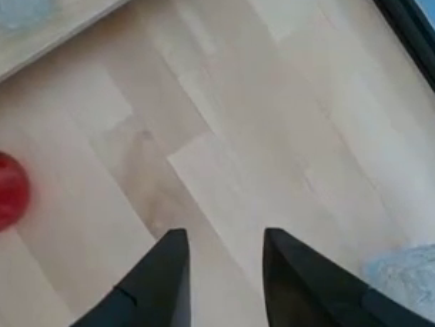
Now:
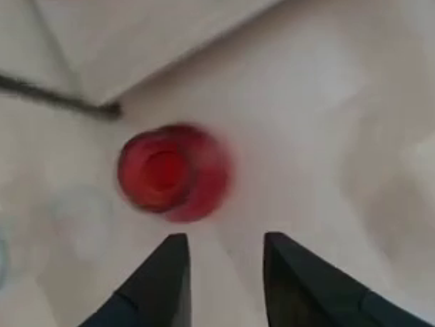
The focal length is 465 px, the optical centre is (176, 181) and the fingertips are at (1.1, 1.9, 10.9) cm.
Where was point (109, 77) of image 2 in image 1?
out of view
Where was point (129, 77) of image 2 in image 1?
out of view
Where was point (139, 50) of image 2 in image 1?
out of view
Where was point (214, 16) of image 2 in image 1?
out of view
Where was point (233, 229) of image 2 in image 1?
[37, 234]
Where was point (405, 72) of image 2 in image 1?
[161, 101]
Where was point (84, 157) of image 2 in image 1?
out of view
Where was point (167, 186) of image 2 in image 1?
out of view
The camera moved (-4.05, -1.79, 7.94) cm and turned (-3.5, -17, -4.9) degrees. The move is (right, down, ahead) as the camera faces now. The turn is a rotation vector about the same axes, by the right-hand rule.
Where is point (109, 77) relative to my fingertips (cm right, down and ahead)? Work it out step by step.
Match in image 1: out of view, so can't triangulate
Estimated depth ≈ 30.0 cm
Right of the camera = (x - centre x) * depth / focal length = (109 - 176) * 30.0 / 465 = -4.3 cm
Down from the camera = (y - centre y) * depth / focal length = (77 - 181) * 30.0 / 465 = -6.7 cm
From the fingertips = (right, down, depth) - fingertips = (-4.3, -6.7, 30.0) - (1.1, 1.9, 10.9) = (-5.4, -8.6, 19.1) cm
If I closed now, would that point be between the fingertips? no
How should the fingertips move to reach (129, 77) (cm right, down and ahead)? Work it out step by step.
Match in image 1: out of view, so can't triangulate
Estimated depth ≈ 29.7 cm
Right of the camera = (x - centre x) * depth / focal length = (129 - 176) * 29.7 / 465 = -3.0 cm
Down from the camera = (y - centre y) * depth / focal length = (77 - 181) * 29.7 / 465 = -6.6 cm
From the fingertips = (right, down, depth) - fingertips = (-3.0, -6.6, 29.7) - (1.1, 1.9, 10.9) = (-4.1, -8.5, 18.8) cm
If I closed now, would that point be between the fingertips? no
